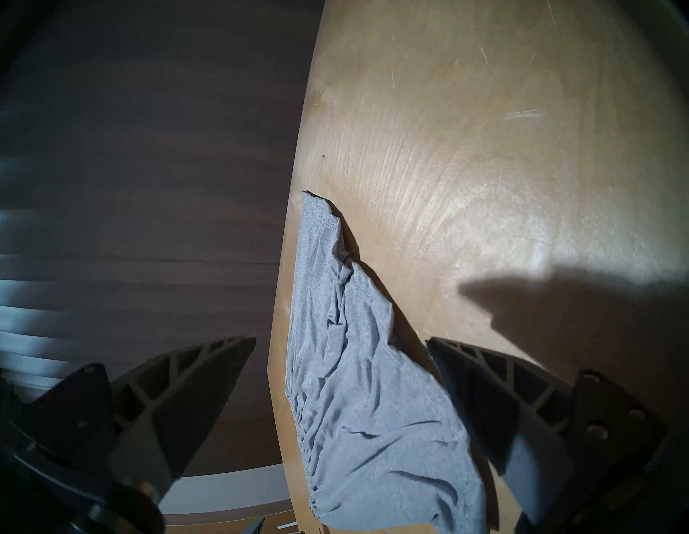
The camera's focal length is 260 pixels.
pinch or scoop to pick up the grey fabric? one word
Pinch
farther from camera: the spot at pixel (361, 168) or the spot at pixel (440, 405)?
The spot at pixel (361, 168) is further.
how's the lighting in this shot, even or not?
Uneven, bright table and dark left side
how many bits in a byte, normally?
8 bits
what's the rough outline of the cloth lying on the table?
It's roughly a triangle, narrow at the top and wider at the bottom.
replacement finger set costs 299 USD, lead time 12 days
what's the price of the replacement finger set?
299 USD
